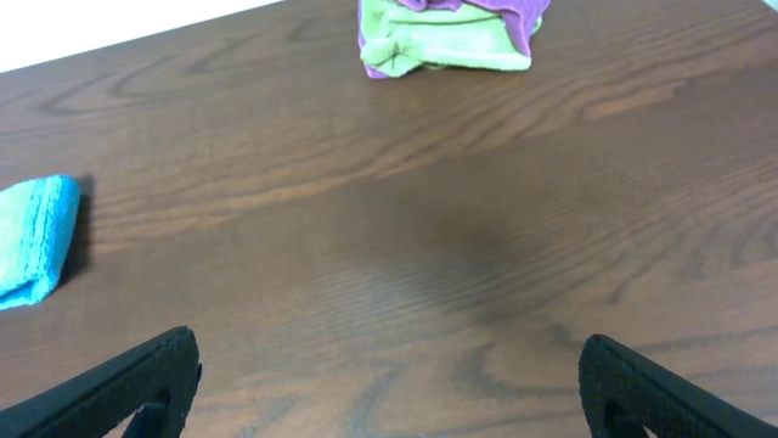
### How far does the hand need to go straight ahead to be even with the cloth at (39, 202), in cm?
approx. 27.2 cm

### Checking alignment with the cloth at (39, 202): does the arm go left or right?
left

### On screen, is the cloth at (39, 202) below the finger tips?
no

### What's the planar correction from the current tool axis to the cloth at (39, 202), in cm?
left by 33.4 cm / down by 7.1 cm

